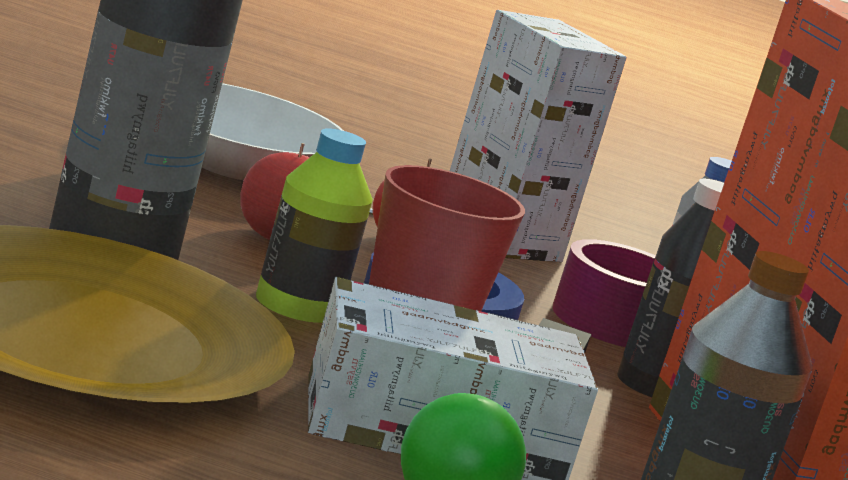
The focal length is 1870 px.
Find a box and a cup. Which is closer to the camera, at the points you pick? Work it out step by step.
Box: pixel (538, 124), depth ~ 143.1 cm
Cup: pixel (442, 237), depth ~ 114.1 cm
Compare the depths: 114.1 < 143.1
Answer: cup
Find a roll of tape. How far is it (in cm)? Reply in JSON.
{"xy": [602, 290], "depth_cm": 133.6}
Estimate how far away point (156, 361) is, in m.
1.08
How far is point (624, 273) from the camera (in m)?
1.41
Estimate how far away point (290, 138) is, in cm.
155.6
